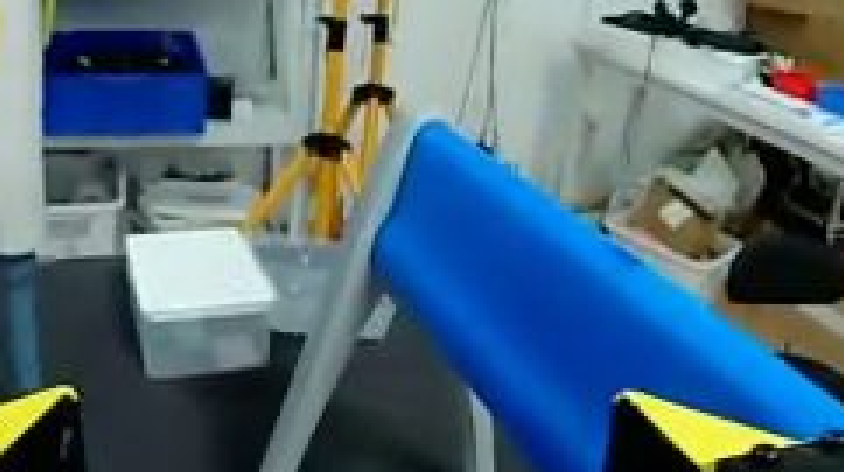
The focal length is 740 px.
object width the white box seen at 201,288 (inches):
4
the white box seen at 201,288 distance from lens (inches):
22
